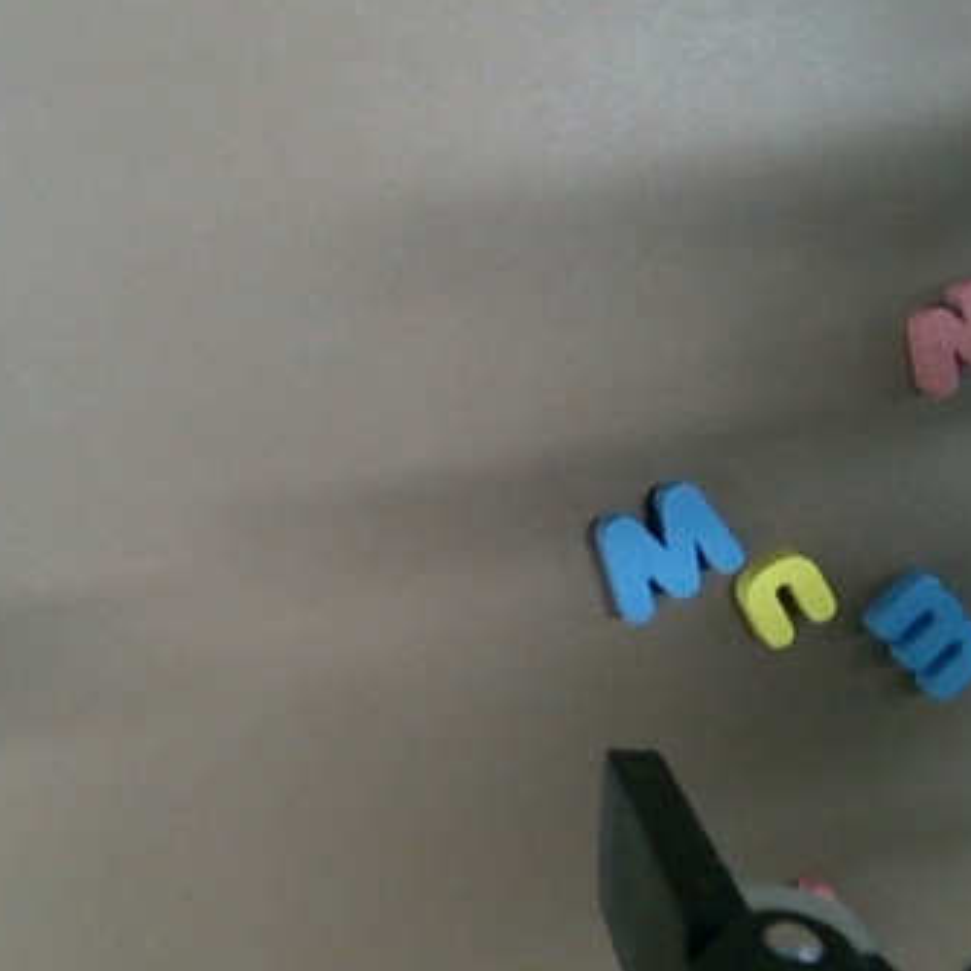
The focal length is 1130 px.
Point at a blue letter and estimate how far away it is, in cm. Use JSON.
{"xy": [660, 552], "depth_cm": 32.1}
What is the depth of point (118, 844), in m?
0.326
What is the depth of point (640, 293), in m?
0.317
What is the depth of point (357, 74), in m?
0.300
